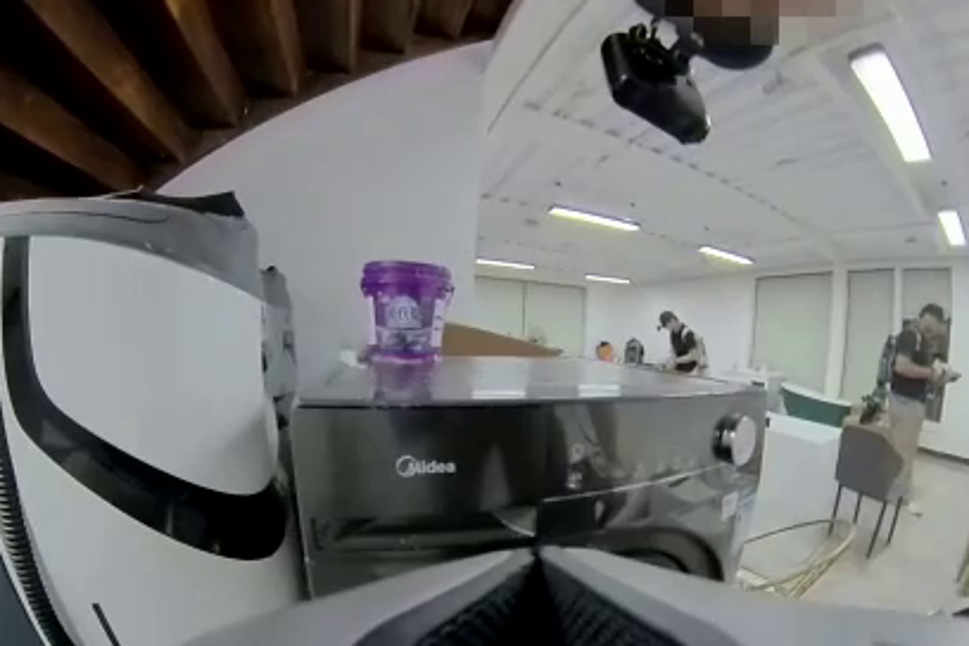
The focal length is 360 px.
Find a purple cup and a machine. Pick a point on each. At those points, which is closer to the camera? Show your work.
Purple cup: at (404, 307), depth ≈ 57.4 cm
Machine: at (516, 464), depth ≈ 29.7 cm
Compare the depths: 29.7 < 57.4
Answer: machine
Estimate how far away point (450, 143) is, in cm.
156.7
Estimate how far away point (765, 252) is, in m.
4.69
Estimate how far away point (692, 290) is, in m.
5.83
